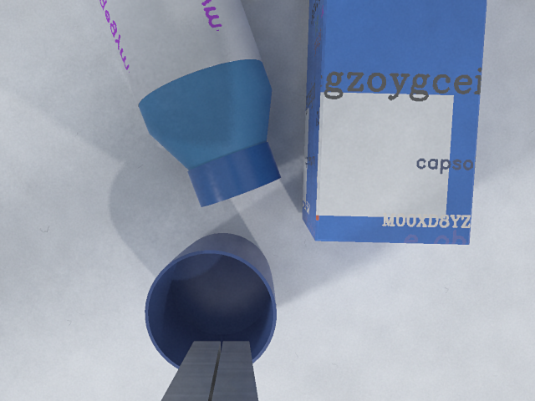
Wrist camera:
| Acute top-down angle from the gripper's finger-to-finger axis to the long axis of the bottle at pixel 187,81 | 69 degrees |
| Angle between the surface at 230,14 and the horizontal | 50 degrees |
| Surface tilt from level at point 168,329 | 89 degrees |
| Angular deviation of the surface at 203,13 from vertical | 64 degrees |
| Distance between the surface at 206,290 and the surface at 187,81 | 8.4 cm |
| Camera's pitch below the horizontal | 84 degrees |
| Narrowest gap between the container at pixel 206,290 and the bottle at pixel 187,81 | 1.3 cm |
